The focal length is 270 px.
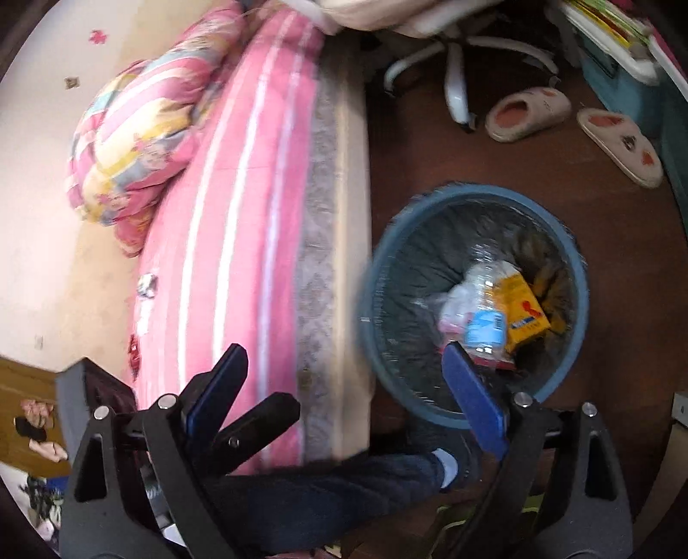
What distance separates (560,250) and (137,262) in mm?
1751

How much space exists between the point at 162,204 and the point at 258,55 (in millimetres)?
572

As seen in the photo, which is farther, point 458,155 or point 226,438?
point 458,155

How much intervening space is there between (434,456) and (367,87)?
1.202 m

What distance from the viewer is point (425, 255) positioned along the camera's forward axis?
0.380m

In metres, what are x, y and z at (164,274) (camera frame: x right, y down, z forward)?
(-0.332, -0.004, 0.409)

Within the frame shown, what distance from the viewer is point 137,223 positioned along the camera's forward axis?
2.678ft

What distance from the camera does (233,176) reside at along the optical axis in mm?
372

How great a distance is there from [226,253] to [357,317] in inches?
9.51

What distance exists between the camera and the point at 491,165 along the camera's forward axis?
1.751 ft

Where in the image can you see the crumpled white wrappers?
(456,302)

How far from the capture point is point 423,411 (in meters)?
0.260

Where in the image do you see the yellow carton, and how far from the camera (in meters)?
(525, 312), 0.331 meters

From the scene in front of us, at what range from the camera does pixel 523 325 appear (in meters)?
0.322

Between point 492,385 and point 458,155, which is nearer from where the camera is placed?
point 492,385

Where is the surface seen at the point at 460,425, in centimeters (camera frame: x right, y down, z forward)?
(12.3, 15.7, 22.9)

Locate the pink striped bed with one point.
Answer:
(241,241)

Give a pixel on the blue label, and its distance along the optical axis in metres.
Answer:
(486,327), 0.314 metres

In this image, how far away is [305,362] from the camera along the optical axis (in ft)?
1.234

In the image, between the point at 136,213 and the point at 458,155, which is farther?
the point at 136,213

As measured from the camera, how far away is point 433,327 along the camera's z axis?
425 mm
